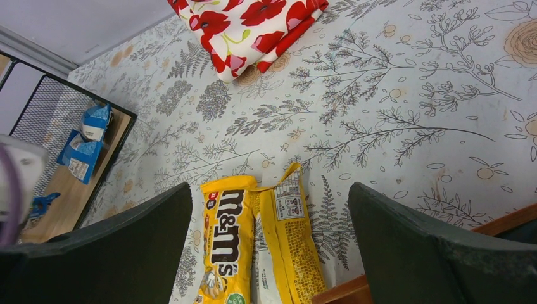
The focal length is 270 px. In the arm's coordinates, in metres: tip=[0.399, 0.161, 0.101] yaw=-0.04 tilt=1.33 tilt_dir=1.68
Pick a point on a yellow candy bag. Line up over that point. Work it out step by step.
Yellow candy bag: pixel (228, 229)
Going straight down, the gripper lands at: (332, 217)
Offset right in the image ≈ -0.088 m
Offset up in the image ≈ -0.006 m
Image right, in the arm's axes = (cos(yaw), sin(yaw)) = (cos(-0.04), sin(-0.04)) = (0.999, -0.040)
Image up, in the arm's axes = (-sin(yaw), cos(yaw)) = (0.040, 0.999)
Move = offset right × image right + offset up × image up = -0.088 × (0.999, -0.040) + (-0.006) × (0.040, 0.999) = (-0.088, -0.002) m
New position = tip + move = (0.399, 0.161) + (-0.088, -0.002) = (0.311, 0.159) m
Distance to move = √((-0.088)² + (-0.002)²) = 0.088 m
Lined up already (within 0.02 m)? 0.088 ≥ 0.02, so no
